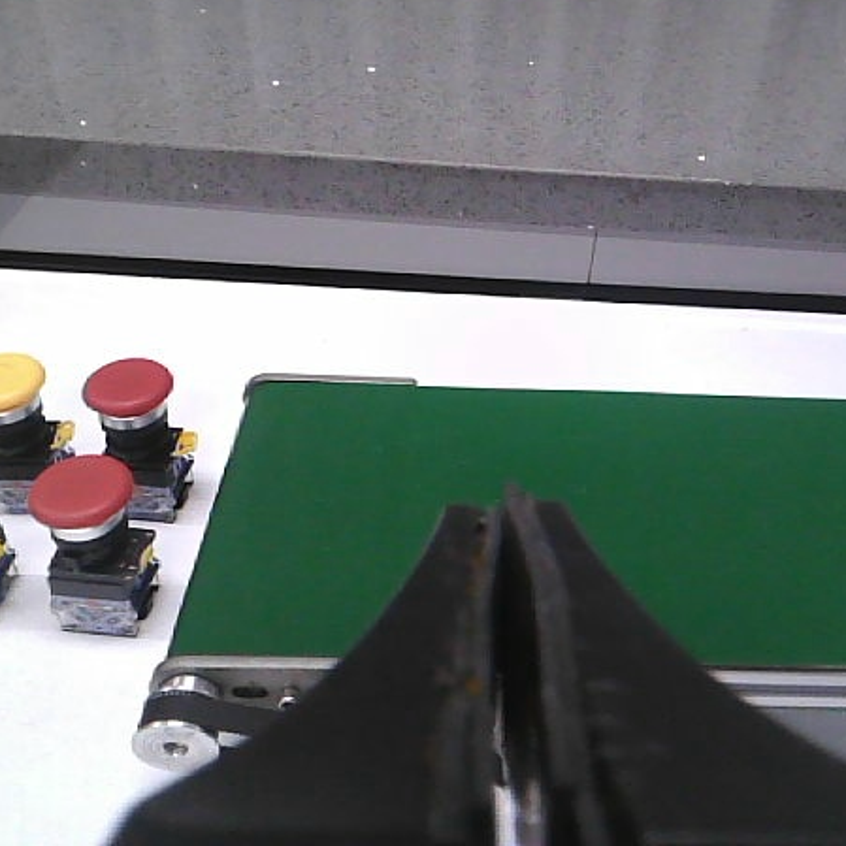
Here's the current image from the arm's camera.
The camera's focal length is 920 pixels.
Quick check: width of the red button located at 78,492? Report lengths in cm. Round it. Format: JSON -> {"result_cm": 4}
What is the distance between the camera and the red button located at 78,492? Report lengths in cm. Round it. Format: JSON -> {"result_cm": 36}
